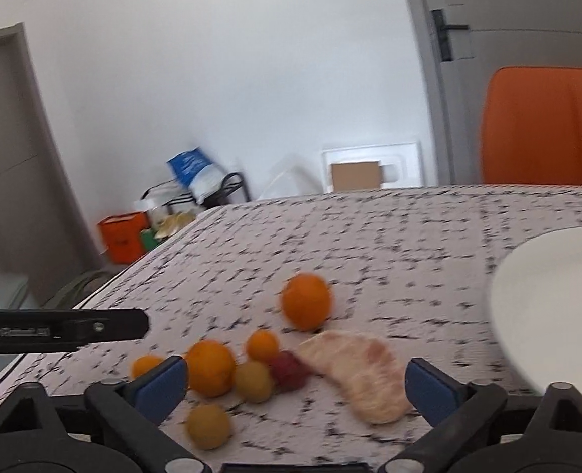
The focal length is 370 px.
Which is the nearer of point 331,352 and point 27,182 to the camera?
point 331,352

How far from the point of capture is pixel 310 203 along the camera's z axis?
0.527 metres

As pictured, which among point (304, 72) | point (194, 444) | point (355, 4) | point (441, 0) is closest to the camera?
point (194, 444)

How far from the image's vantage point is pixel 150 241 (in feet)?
7.374

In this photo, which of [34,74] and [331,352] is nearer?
[331,352]

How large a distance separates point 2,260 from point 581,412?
274.4cm

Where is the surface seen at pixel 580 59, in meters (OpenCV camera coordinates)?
(1.210, -0.790, 1.096)

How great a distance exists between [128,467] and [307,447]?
6.07 inches

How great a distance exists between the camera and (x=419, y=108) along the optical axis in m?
1.532

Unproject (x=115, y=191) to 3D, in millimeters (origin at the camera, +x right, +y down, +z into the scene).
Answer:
(-1253, -341, 2467)

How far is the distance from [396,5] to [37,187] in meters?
2.474

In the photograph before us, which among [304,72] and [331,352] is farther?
[304,72]

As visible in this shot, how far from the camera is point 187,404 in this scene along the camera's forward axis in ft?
0.749

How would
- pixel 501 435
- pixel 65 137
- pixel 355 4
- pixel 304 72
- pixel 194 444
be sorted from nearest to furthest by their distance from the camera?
pixel 501 435
pixel 194 444
pixel 355 4
pixel 304 72
pixel 65 137

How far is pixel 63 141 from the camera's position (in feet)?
7.578

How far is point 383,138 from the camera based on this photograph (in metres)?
1.657

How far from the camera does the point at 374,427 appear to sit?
7.11 inches

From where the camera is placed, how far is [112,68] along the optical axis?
2.015 metres

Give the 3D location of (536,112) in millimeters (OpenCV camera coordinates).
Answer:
(461, -247, 574)

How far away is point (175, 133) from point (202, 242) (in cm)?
179.9

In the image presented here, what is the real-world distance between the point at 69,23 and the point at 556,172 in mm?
2814

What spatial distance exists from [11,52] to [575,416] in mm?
3094

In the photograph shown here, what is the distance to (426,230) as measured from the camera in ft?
1.210
